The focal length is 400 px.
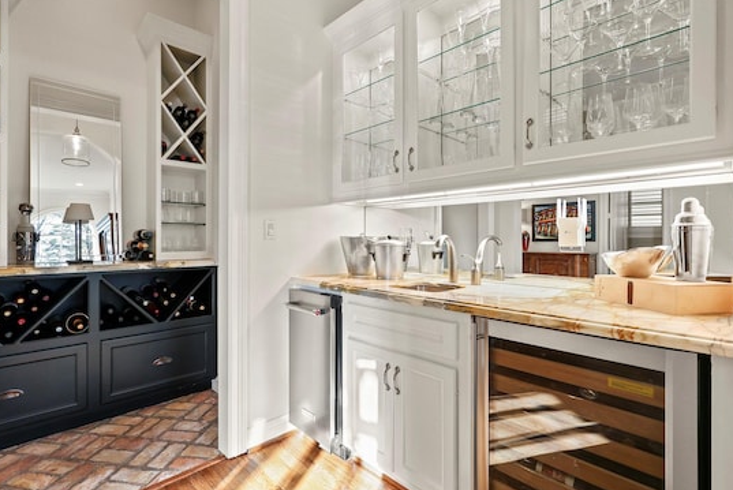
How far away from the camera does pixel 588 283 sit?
1.96 meters

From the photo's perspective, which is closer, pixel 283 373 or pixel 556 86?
pixel 556 86

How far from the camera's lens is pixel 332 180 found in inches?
99.5

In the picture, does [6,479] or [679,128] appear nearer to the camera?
[679,128]

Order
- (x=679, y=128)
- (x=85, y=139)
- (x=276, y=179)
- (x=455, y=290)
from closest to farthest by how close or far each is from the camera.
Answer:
(x=679, y=128)
(x=455, y=290)
(x=276, y=179)
(x=85, y=139)

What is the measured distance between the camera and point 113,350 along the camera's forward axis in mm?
2497

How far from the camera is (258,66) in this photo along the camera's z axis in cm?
218

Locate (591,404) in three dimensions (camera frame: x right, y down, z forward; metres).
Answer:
(0.65, 0.46, 1.17)

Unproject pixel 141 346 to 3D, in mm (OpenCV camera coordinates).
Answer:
(-1502, 670, 2619)

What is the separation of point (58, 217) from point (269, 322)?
1.83 meters

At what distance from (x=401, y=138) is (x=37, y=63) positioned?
2.64m

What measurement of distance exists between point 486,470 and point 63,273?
2.45 metres

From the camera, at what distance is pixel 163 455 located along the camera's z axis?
81.1 inches

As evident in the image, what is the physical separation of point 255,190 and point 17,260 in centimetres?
179

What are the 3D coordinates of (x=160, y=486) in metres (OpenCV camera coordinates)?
(-0.94, 1.10, 1.81)

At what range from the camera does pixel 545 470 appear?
1269 millimetres

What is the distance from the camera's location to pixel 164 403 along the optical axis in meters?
2.73

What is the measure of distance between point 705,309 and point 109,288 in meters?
3.07

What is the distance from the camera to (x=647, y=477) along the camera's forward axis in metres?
1.07

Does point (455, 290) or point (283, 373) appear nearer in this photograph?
point (455, 290)

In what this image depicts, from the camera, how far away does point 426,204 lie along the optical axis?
2.50 meters

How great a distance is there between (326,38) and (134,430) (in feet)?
8.75

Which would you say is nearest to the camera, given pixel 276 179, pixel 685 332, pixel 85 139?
pixel 685 332
